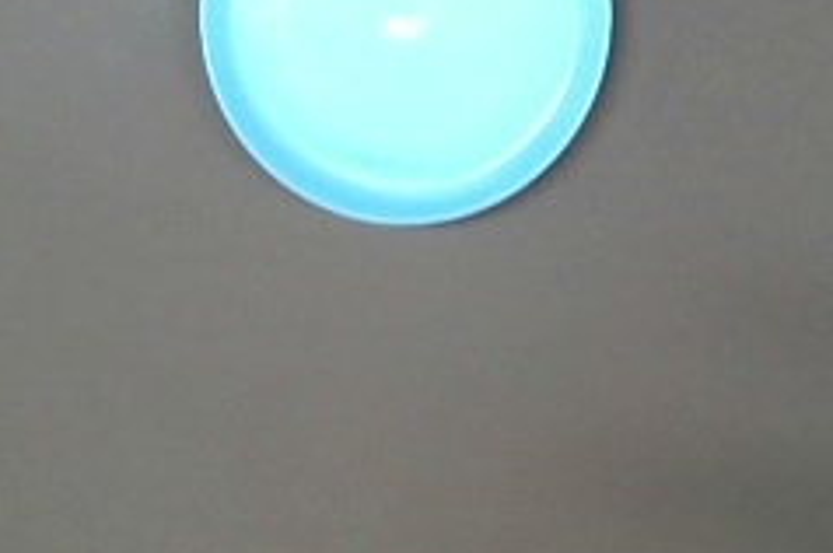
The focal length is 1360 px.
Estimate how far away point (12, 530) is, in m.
0.677
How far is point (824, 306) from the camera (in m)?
0.624
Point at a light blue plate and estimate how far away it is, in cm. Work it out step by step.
Position in the image: (411, 8)
Opposite edges: (201, 14), (610, 14)
Apparent size = 610 - 201 = 409 px
Actual size ~ 18.5 cm
Distance from the camera = focal length * actual size / apparent size = 1360 * 18.5 / 409 = 61.5 cm
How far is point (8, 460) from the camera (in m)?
0.672
